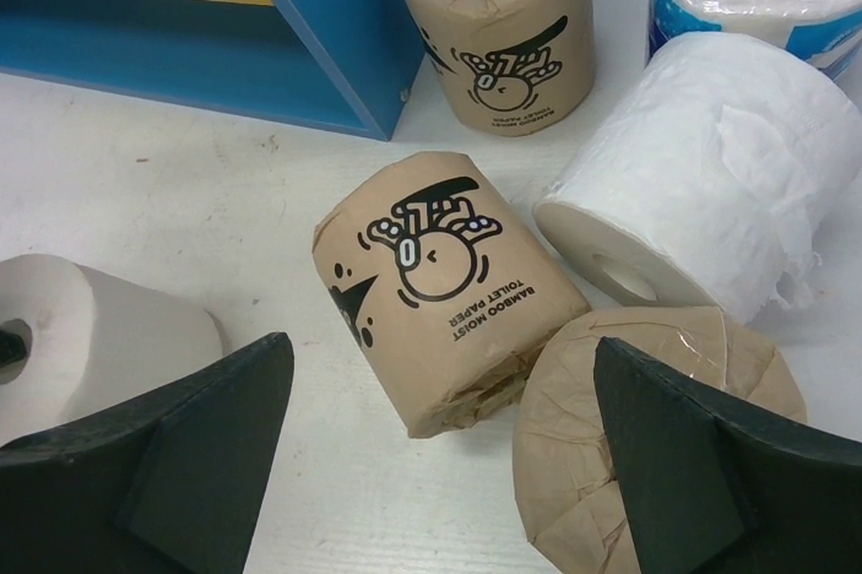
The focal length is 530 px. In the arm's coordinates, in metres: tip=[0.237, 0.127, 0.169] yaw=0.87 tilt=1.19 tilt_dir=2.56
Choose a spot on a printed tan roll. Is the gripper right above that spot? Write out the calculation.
Printed tan roll: pixel (454, 294)
Spot straight below the gripper: (499, 379)
Offset right in the picture ≈ -0.015 m
Offset up in the picture ≈ 0.035 m
Picture right, in the arm's axes = (cos(yaw), sin(yaw)) = (cos(0.87), sin(0.87)) = (0.645, 0.764)
Picture up, in the arm's axes = (-sin(yaw), cos(yaw)) = (-0.764, 0.645)
Move = offset right × picture right + offset up × picture up = -0.015 × (0.645, 0.764) + 0.035 × (-0.764, 0.645) = (-0.036, 0.011) m
Target = tip + move = (0.237, 0.127) + (-0.036, 0.011) = (0.201, 0.138) m
Distance to move = √((-0.036)² + 0.011²) = 0.038 m
Lined up (within 0.02 m)? 0.038 ≥ 0.02, so no
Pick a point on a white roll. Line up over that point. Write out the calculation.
White roll: pixel (682, 209)
Spot straight below the gripper: (499, 379)
Offset right in the picture ≈ 0.078 m
Offset up in the picture ≈ 0.061 m
Picture right, in the arm's axes = (cos(yaw), sin(yaw)) = (cos(0.87), sin(0.87)) = (0.645, 0.764)
Picture up, in the arm's axes = (-sin(yaw), cos(yaw)) = (-0.764, 0.645)
Move = offset right × picture right + offset up × picture up = 0.078 × (0.645, 0.764) + 0.061 × (-0.764, 0.645) = (0.004, 0.099) m
Target = tip + move = (0.237, 0.127) + (0.004, 0.099) = (0.241, 0.226) m
Distance to move = √(0.004² + 0.099²) = 0.099 m
Lined up before moving (within 0.02 m)? 0.099 ≥ 0.02, so no
